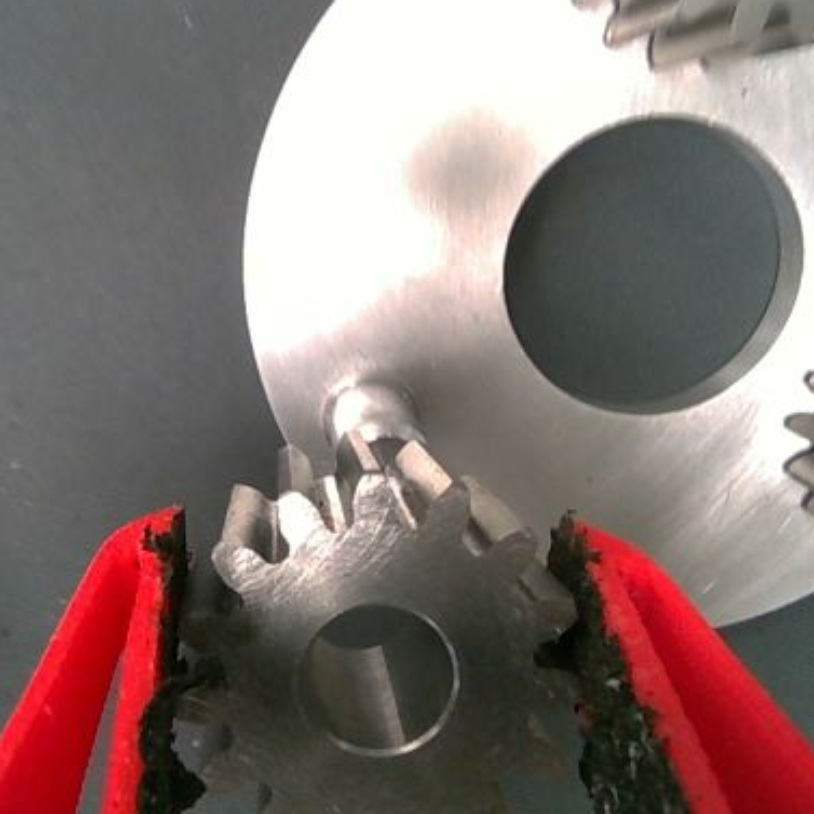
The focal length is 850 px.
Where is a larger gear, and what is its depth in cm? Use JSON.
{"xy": [383, 696], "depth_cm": 8.7}
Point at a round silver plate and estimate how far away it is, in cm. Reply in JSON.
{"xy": [454, 74], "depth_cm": 13.4}
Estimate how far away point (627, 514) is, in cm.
15.0
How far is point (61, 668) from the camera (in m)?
0.07
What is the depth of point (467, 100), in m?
0.14
